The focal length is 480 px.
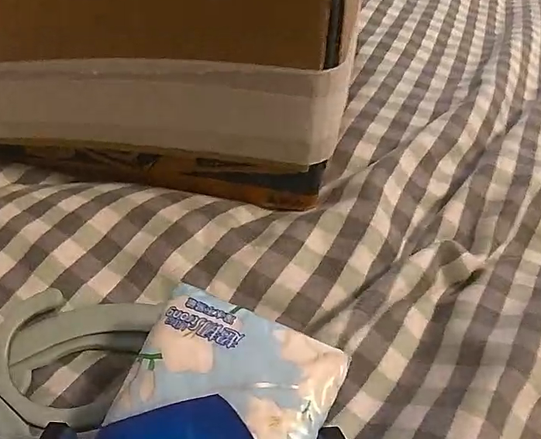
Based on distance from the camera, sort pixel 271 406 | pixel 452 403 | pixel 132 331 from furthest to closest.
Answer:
pixel 132 331 → pixel 452 403 → pixel 271 406

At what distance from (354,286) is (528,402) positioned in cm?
7.3

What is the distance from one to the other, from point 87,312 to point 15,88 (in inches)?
3.90

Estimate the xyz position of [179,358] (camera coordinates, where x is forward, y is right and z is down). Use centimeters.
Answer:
(11.5, -2.3, 3.5)

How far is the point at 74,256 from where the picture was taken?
0.542 feet

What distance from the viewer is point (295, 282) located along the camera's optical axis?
16.7 centimetres

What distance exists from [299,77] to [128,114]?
6.7 centimetres

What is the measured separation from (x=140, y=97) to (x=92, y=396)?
107 millimetres

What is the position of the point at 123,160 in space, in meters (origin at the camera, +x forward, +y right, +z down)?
(0.193, -0.060, -0.026)

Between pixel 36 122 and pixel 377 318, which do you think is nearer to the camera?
pixel 377 318

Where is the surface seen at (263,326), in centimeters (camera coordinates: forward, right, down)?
(12.2, -0.2, 2.8)

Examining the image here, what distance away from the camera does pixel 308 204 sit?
0.196m

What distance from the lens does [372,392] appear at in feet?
0.471

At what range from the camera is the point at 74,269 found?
16.2 centimetres

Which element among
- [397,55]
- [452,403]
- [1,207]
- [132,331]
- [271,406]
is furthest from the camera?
[397,55]

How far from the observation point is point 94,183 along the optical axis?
0.201 metres

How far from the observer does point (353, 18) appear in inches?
6.60

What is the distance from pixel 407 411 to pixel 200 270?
0.280 ft

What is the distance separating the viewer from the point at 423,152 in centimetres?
21.4

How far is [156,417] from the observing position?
10.2cm

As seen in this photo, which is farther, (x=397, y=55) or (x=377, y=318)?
(x=397, y=55)

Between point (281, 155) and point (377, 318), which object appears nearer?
point (377, 318)

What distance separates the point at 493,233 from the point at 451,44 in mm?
205
